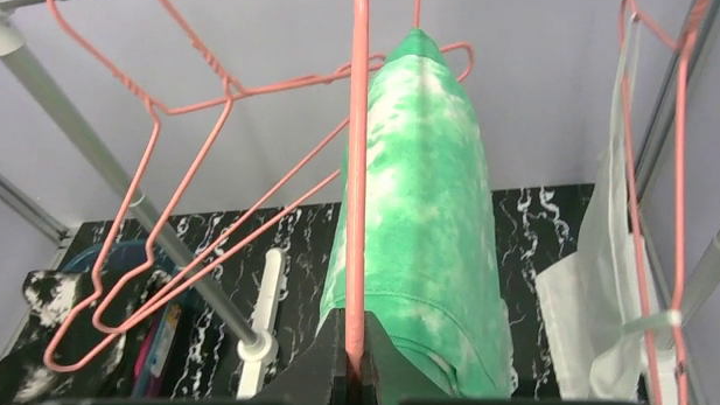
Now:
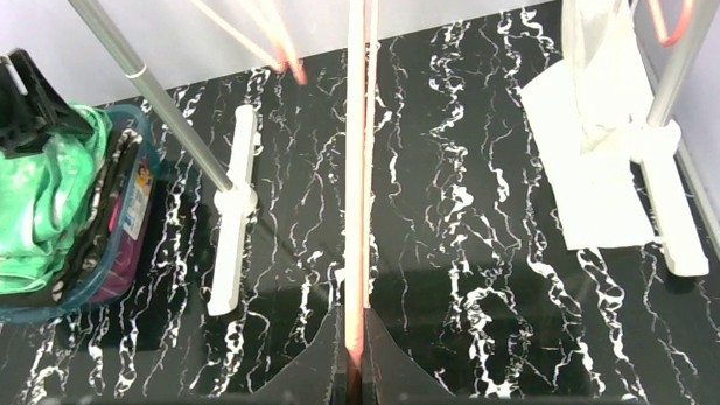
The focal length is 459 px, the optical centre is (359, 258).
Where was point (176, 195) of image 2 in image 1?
[201, 329]
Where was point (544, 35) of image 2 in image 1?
[560, 219]
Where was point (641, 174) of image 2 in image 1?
[644, 386]
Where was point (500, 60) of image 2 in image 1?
[517, 239]
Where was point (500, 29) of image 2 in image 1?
[519, 206]
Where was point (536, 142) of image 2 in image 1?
[546, 334]
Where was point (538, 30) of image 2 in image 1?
[555, 213]
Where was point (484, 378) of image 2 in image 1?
out of view
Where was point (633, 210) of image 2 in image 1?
out of view
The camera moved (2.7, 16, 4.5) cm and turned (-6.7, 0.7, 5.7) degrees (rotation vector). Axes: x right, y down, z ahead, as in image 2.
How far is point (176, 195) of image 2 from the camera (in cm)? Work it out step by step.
Match in image 1: (201, 329)
Lens distortion: small
Corrected for the turn = (201, 329) rotated by (6.7, -0.7, -5.7) degrees = (202, 290)
Disparity in y = 290 - 195 = 95 px
Pixels from centre = 290 - 258 = 32 px
Depth = (focal length * move down - pixels from centre * move ahead) / disparity = (459 * 16 - 32 * 4.5) / 95 = (7344 - 144) / 95 = 7200 / 95 = 75.8 cm
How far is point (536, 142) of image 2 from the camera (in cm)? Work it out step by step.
Match in image 1: (546, 334)
Lens distortion: small
Corrected for the turn = (546, 334) rotated by (6.7, -0.7, -5.7) degrees = (542, 261)
Disparity in y = 261 - 142 = 119 px
Pixels from centre = 261 - 258 = 3 px
Depth = (focal length * move down - pixels from centre * move ahead) / disparity = (459 * 16 - 3 * 4.5) / 119 = (7344 - 13.5) / 119 = 7330.5 / 119 = 61.6 cm
